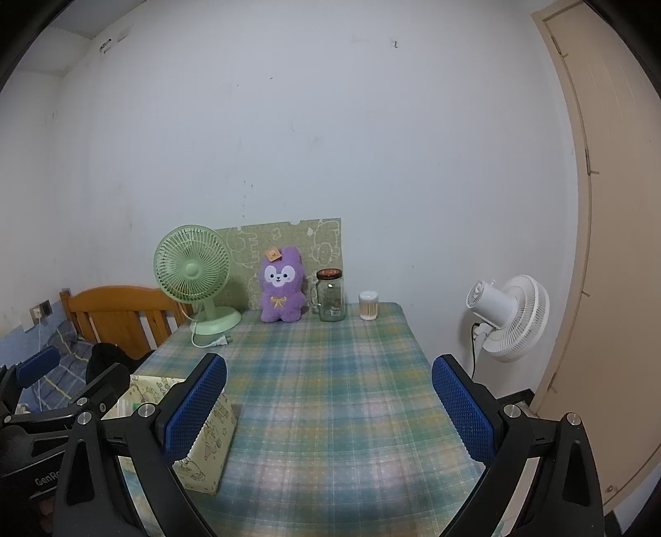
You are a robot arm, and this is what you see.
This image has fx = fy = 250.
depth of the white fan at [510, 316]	627 mm
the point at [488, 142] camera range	652 mm
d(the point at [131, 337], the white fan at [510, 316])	1457 mm
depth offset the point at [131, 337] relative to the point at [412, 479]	614 mm
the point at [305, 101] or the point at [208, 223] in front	the point at [305, 101]
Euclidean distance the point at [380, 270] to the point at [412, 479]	631 mm
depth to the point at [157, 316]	833 mm
